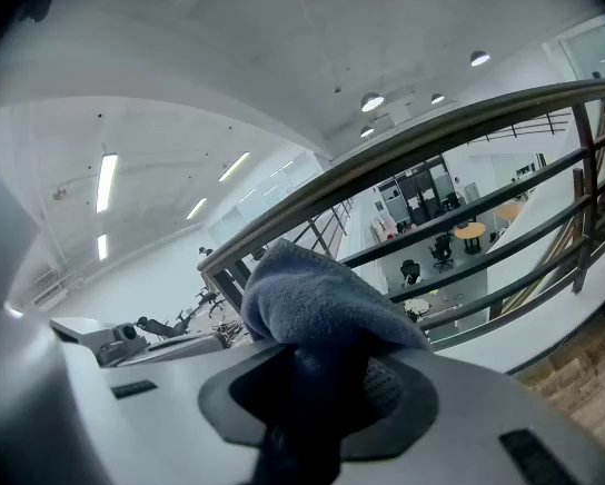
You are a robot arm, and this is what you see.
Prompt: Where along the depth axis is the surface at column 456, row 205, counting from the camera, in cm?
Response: It's roughly 622.8cm from the lens.

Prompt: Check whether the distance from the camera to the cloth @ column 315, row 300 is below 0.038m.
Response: Nope.

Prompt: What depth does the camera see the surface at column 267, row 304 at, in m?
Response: The surface at column 267, row 304 sits about 0.100m away.

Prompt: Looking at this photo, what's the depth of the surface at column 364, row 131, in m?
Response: About 5.580m from the camera.

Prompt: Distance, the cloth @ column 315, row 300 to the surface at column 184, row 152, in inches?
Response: Approximately 212.3in.

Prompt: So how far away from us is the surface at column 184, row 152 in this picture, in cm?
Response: The camera is 374.2cm from the surface at column 184, row 152.

